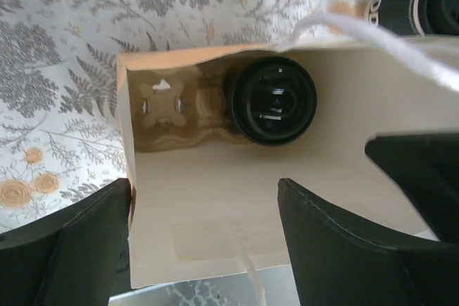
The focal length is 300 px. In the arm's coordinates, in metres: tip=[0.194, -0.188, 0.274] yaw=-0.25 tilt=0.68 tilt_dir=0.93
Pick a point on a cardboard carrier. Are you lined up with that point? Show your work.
Cardboard carrier: pixel (205, 176)
Going straight down, the gripper lands at: (150, 109)
Offset right in the image ~ 0.034 m
Offset up in the image ~ -0.045 m
Image right, in the arm's axes = (cos(yaw), sin(yaw)) = (cos(-0.25), sin(-0.25)) = (0.969, -0.247)
Image up, in the arm's axes = (-sin(yaw), cos(yaw)) = (0.247, 0.969)
Move = offset right * image right + offset up * image up = 0.034 * (0.969, -0.247) + (-0.045) * (0.247, 0.969) = (0.022, -0.052) m
Goal = tip + move = (0.194, -0.188) + (0.022, -0.052) = (0.216, -0.240) m
Distance to move = sqrt(0.022**2 + (-0.052)**2) = 0.056 m
Lined up (within 0.02 m)? 0.056 >= 0.02, so no
